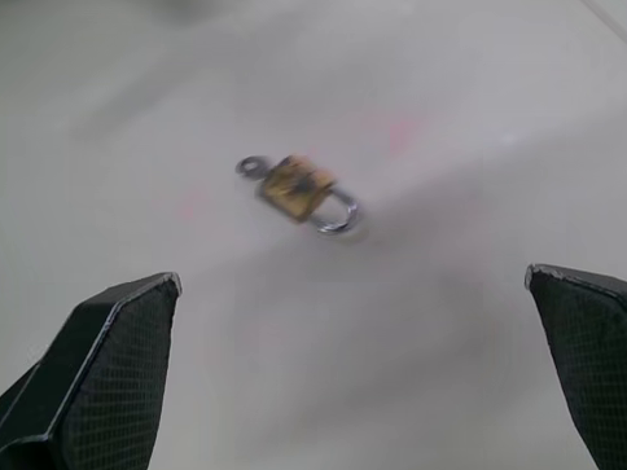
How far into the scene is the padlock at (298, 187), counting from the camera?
approx. 21.8 centimetres
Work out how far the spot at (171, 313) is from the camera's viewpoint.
approx. 9.7 centimetres
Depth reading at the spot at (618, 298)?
approx. 7.4 centimetres
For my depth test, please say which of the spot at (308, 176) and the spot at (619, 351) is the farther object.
the spot at (308, 176)
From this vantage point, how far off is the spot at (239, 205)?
approx. 21.5 centimetres
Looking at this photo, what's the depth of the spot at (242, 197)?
approx. 21.7 centimetres
